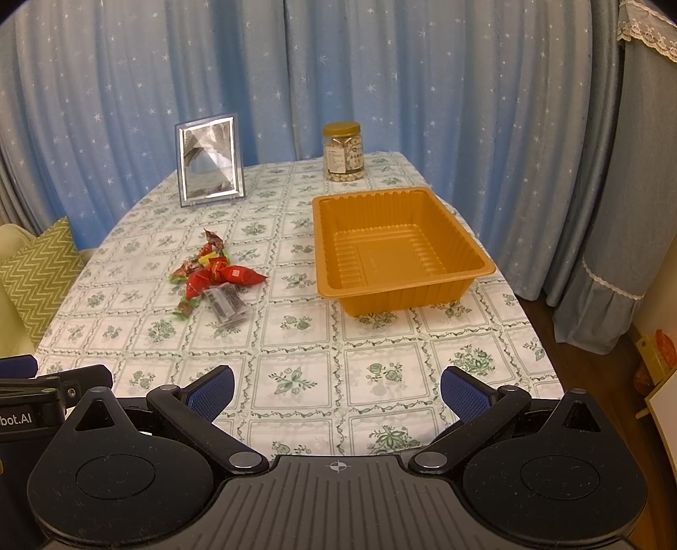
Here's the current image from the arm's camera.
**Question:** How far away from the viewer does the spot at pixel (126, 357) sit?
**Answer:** The depth is 14.4 in.

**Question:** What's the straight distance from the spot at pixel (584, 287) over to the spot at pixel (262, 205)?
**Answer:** Approximately 50.1 in.

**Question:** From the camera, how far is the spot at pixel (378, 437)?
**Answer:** The depth is 10.8 in.

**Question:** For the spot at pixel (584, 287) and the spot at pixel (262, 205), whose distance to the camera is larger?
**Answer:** It would be the spot at pixel (584, 287).

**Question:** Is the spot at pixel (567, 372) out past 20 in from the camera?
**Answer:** Yes

